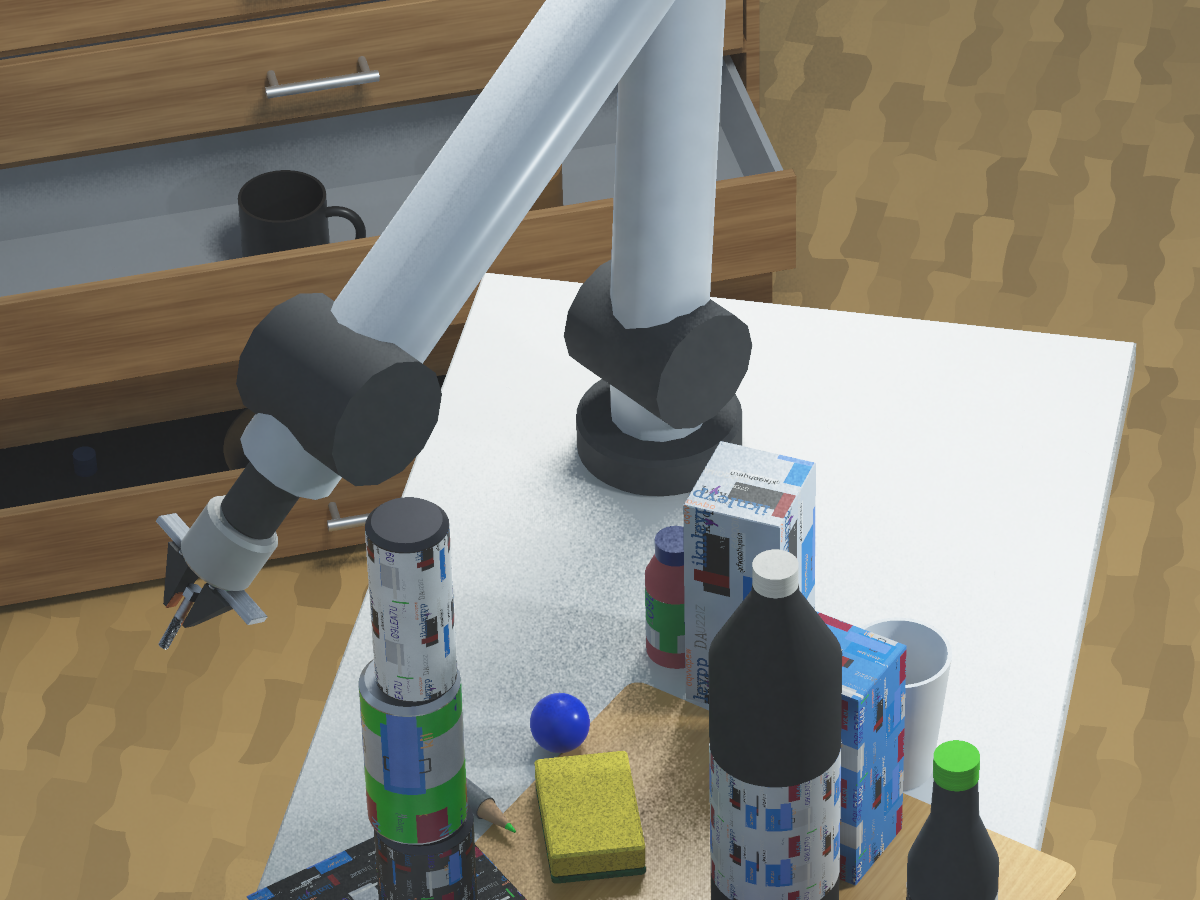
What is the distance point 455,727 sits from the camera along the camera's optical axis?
124.82 inches

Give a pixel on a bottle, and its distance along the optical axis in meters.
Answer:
[953, 834], 3.172 meters

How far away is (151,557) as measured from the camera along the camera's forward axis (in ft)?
15.541

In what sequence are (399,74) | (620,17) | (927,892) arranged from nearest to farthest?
(927,892) → (620,17) → (399,74)

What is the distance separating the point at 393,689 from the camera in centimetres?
313.6

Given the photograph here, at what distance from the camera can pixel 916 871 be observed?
319.6cm

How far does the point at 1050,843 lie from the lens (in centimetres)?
446.6

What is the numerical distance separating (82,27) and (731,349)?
3.639ft

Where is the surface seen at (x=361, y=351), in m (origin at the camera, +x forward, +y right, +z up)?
(3.332, -0.162, 0.067)

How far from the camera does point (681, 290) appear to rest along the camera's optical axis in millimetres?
3633

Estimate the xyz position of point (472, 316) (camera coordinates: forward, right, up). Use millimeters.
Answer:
(3897, -101, 106)

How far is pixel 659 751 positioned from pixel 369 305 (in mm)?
398

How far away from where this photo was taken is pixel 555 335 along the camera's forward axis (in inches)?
152.60

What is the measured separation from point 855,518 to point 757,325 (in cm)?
24.8

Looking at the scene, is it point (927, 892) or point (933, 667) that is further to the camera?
point (933, 667)

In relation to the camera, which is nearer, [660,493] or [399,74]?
[660,493]

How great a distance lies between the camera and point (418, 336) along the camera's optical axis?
336.4 cm

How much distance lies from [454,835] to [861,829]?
30.7 cm
